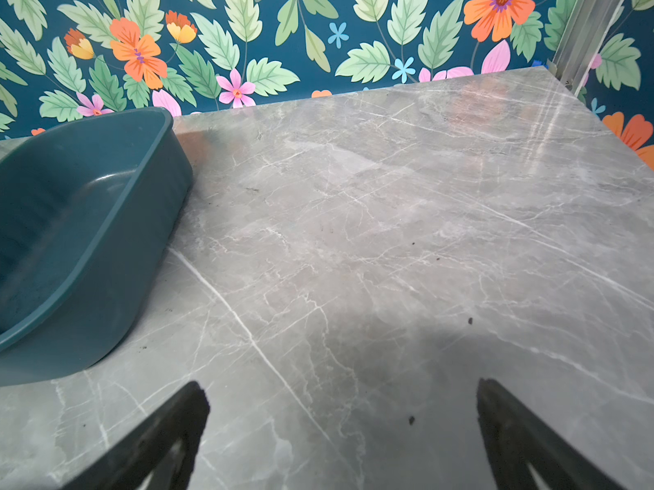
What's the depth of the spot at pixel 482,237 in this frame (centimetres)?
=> 20.3 centimetres.
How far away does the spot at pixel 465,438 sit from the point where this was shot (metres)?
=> 0.139 metres.
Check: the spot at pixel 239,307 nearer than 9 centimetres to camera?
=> No.
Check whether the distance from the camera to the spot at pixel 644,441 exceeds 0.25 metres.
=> No.
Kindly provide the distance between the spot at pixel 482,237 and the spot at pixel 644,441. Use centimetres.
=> 12.5 centimetres.
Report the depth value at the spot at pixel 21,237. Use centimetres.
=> 27.0 centimetres.
